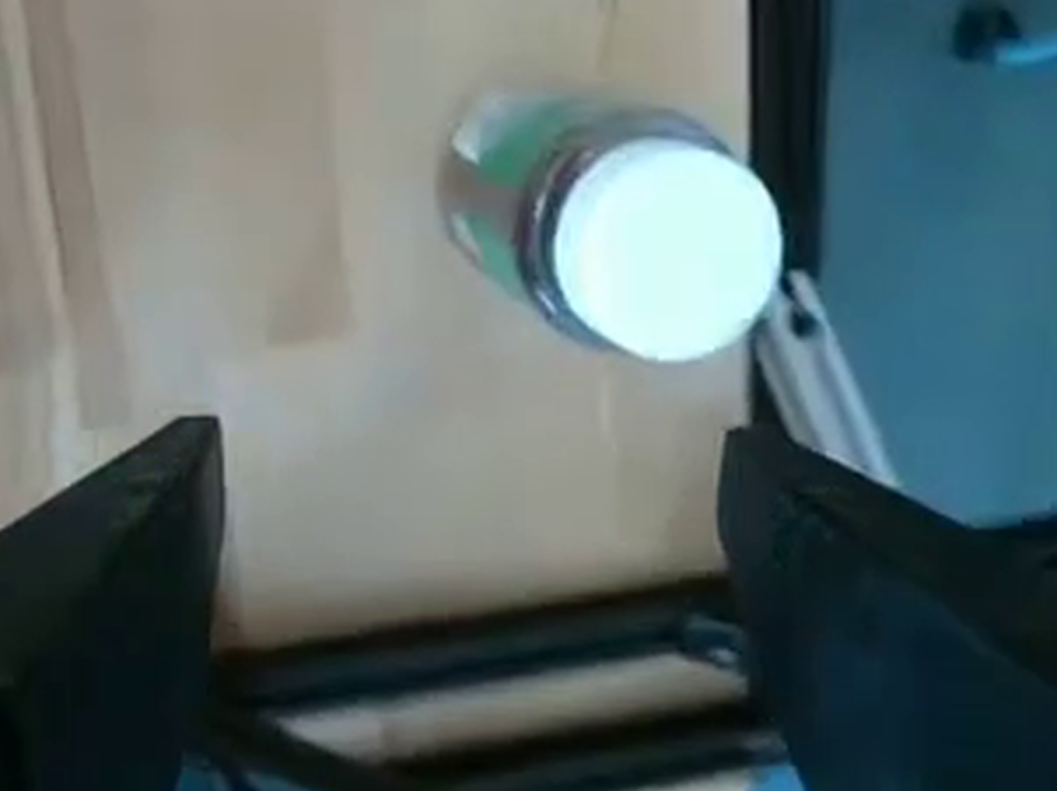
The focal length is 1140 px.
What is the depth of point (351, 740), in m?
0.391
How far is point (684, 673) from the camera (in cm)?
41.2
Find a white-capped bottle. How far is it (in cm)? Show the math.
Pixel: (621, 232)
Edges: (584, 344), (635, 104)
Apparent size = sqrt((635 - 584)^2 + (344 - 104)^2) = 245 px
Actual size ≈ 6.2 cm
Depth = focal length * actual size / apparent size = 1140 * 6.2 / 245 = 28.8 cm
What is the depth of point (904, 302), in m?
1.350
